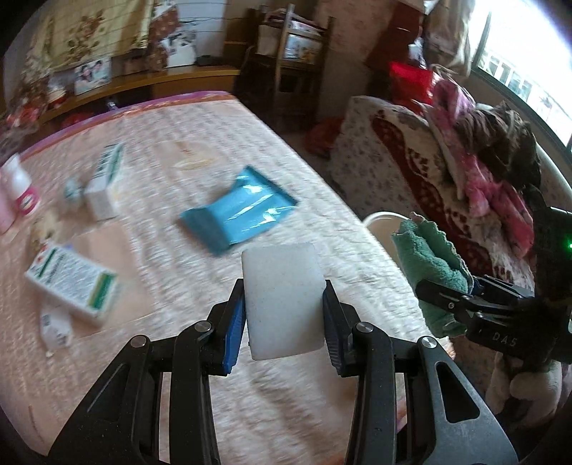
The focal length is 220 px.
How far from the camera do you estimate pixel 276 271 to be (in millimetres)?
108

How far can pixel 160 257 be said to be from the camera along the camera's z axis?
21.4 centimetres

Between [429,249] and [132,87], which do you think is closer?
[429,249]

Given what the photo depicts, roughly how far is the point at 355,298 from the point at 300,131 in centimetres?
147.8

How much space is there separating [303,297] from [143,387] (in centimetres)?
8.0

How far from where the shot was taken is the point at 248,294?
101mm

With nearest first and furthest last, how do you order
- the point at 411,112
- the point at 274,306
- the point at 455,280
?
the point at 274,306, the point at 455,280, the point at 411,112

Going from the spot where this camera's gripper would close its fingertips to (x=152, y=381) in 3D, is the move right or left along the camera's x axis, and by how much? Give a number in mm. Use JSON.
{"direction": "left", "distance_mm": 44}

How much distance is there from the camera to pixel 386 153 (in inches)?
29.02

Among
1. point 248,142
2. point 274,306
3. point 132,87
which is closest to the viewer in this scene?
point 274,306

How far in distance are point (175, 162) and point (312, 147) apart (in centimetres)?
110.3

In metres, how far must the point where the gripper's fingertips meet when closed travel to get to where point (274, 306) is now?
0.032

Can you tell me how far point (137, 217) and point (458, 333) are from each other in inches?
14.21

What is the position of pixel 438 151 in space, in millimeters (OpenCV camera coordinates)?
(562, -298, 610)

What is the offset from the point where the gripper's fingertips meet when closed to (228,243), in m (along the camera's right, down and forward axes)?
(-0.056, -0.025, 0.095)

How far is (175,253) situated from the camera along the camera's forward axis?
0.726 ft

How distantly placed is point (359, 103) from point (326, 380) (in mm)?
961

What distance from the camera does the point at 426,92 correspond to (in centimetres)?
67.9

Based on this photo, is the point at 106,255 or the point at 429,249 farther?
the point at 106,255

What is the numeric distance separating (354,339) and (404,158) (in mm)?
788

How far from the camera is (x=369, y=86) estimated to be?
132.5cm

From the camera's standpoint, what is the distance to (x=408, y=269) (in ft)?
0.563

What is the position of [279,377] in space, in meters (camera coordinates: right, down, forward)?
(-0.003, 0.127, 0.164)

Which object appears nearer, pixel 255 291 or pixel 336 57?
pixel 255 291

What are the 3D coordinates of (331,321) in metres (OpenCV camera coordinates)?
(0.020, 0.036, 0.084)

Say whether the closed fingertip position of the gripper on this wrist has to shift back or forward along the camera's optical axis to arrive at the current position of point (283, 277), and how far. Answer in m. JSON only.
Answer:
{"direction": "back", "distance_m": 0.024}

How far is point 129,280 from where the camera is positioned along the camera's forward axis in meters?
0.187
